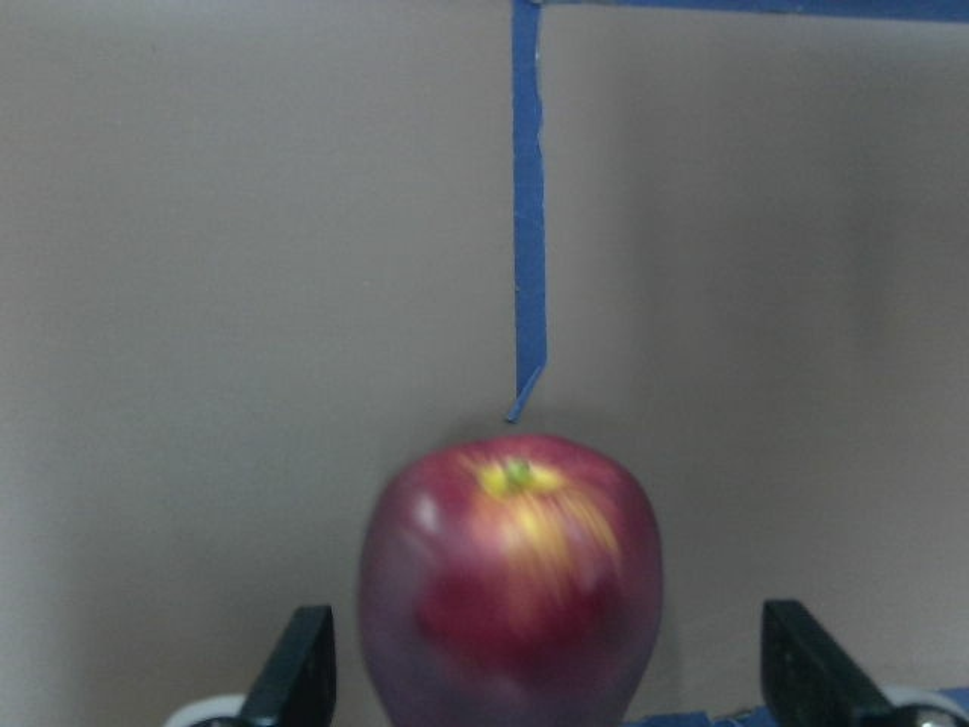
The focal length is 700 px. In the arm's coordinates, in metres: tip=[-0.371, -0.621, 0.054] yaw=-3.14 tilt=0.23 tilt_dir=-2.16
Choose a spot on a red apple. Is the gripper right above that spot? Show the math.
Red apple: at (512, 571)
Spot straight below the gripper: (526, 595)
Error right in the image ~ -0.003 m
Error up in the image ~ 0.006 m
Image right, in the arm's axes = (cos(yaw), sin(yaw)) = (cos(-3.14), sin(-3.14)) = (-1.000, -0.002)
Image up, in the arm's axes = (-sin(yaw), cos(yaw)) = (0.002, -1.000)
Move = error right * image right + error up * image up = -0.003 * (-1.000, -0.002) + 0.006 * (0.002, -1.000) = (0.003, -0.006) m
New position = tip + move = (-0.371, -0.621) + (0.003, -0.006) = (-0.368, -0.627) m
Length of the move = sqrt(0.003**2 + (-0.006)**2) = 0.007 m
Lined up (within 0.02 m)? 0.007 < 0.02, so yes
